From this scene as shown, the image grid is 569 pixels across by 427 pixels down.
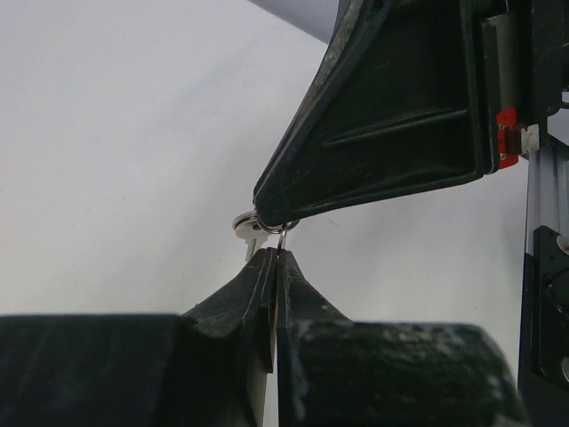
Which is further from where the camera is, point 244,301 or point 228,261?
point 228,261

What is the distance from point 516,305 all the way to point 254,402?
1.211 feet

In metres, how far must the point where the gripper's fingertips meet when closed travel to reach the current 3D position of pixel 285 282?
0.047

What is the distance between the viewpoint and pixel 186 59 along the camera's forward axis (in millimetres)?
417

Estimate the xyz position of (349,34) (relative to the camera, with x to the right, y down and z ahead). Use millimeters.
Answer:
(19, -57, 108)

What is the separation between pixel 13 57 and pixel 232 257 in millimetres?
304

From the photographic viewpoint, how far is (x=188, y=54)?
422 mm

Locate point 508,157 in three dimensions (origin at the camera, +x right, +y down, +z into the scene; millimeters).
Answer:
(74, -20, 116)

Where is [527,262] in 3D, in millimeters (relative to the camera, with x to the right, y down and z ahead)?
(269, 52, 386)

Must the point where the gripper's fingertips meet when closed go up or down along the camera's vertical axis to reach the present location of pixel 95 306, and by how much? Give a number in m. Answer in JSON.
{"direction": "down", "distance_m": 0.047}

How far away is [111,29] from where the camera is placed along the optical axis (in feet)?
1.342

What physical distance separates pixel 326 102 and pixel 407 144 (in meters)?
0.031

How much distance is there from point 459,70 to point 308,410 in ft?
0.371

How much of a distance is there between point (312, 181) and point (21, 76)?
1.193 ft

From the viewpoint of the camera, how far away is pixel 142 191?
0.304 meters

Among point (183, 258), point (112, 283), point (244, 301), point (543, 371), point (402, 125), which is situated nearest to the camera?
point (244, 301)

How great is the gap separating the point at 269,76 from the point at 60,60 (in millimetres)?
231

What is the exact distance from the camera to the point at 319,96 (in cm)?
11.3

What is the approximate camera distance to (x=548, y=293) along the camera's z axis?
14.15 inches

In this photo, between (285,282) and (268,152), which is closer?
(285,282)

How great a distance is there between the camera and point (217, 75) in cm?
41.6

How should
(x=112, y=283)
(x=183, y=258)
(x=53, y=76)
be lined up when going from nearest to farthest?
(x=112, y=283) < (x=183, y=258) < (x=53, y=76)

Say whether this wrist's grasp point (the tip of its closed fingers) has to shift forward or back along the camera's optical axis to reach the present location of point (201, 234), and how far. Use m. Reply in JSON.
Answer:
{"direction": "forward", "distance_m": 0.148}

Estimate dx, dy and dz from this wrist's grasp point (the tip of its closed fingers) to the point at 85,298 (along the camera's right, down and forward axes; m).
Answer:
(-0.139, 0.042, 0.095)

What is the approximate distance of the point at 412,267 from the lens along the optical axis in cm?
34.1

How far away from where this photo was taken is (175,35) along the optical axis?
437 mm

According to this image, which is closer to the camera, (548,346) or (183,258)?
(183,258)
